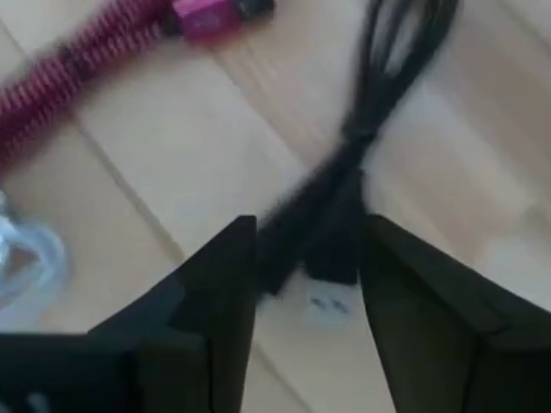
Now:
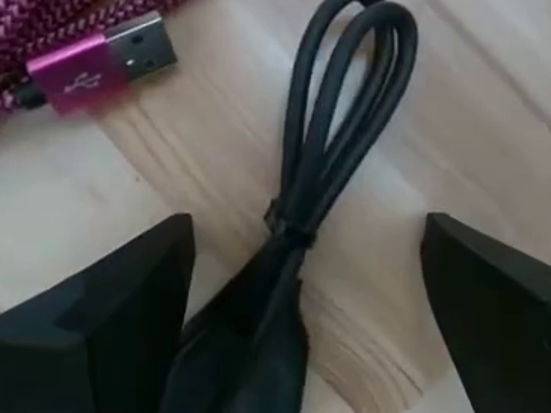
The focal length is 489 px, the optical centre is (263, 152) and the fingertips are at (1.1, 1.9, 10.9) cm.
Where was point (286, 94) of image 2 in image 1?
[356, 37]
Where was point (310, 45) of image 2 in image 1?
out of view
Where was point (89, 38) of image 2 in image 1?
out of view
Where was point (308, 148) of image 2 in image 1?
[374, 73]
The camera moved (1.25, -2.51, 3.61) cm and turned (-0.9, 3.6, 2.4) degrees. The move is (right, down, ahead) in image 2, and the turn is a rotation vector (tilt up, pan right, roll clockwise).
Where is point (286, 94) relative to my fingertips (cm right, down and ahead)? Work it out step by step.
In image 1: (356, 37)
Lens distortion: small
Without the rotation = (356, 37) rotated by (0.9, -3.6, -2.4) degrees = (320, 27)
Disparity in y = 27 - 94 = -67 px
Pixels from centre = 27 - 152 = -125 px
Depth = (focal length · move down - pixels from centre · move ahead) / disparity = (489 · (-2.51) - (-125) · 3.61) / (-67) = (-1227.39 - (-451.25)) / (-67) = -776.14 / (-67) = 11.6 cm
Right of the camera = (x - centre x) · depth / focal length = (286 - 263) · 11.6 / 489 = 0.5 cm
Down from the camera = (y - centre y) · depth / focal length = (94 - 152) · 11.6 / 489 = -1.4 cm
From the fingertips = (right, down, depth) - fingertips = (0.5, -1.4, 11.6) - (1.1, 1.9, 10.9) = (-0.6, -3.3, 0.7) cm
Would the fingertips close on that exact spot? no
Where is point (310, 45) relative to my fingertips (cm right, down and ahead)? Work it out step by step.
In image 1: out of view, so can't triangulate
Depth by eye ≈ 10.7 cm
Right of the camera = (x - centre x) · depth / focal length = (310 - 263) · 10.7 / 489 = 1.0 cm
Down from the camera = (y - centre y) · depth / focal length = (45 - 152) · 10.7 / 489 = -2.3 cm
From the fingertips = (right, down, depth) - fingertips = (1.0, -2.3, 10.7) - (1.1, 1.9, 10.9) = (-0.1, -4.2, -0.2) cm
Would the fingertips close on that exact spot? no
